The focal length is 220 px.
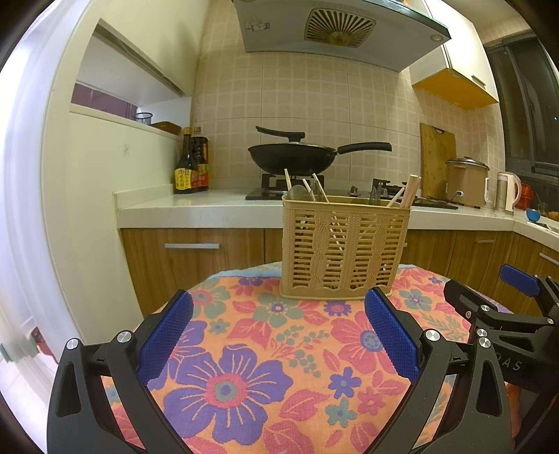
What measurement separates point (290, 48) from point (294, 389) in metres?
1.284

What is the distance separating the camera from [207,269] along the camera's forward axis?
1.683 feet

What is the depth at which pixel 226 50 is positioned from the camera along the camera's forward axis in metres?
0.833

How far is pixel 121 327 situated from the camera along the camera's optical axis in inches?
17.01

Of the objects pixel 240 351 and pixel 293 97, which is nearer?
pixel 240 351

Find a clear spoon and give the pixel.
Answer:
(297,193)

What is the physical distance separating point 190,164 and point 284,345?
2.495 feet

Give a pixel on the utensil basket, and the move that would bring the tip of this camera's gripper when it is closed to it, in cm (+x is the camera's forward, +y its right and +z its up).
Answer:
(345, 246), offset (15.3, 9.0, 1.4)

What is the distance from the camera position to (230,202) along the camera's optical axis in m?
0.512

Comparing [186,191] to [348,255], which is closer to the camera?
[348,255]

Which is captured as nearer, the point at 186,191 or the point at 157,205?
the point at 157,205

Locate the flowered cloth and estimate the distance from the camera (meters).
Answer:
(245, 367), 0.186 meters

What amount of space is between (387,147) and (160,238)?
2.224ft

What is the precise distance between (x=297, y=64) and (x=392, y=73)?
0.575m

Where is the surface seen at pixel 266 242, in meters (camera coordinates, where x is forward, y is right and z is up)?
(0.494, -0.029, -0.025)

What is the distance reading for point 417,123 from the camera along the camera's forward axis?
37.82 inches

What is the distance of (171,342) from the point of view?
76 millimetres

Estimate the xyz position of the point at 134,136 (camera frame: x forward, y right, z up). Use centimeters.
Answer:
(49.8, -44.0, 28.9)

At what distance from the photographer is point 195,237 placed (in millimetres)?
486

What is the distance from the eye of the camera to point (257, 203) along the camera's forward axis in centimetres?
49.8
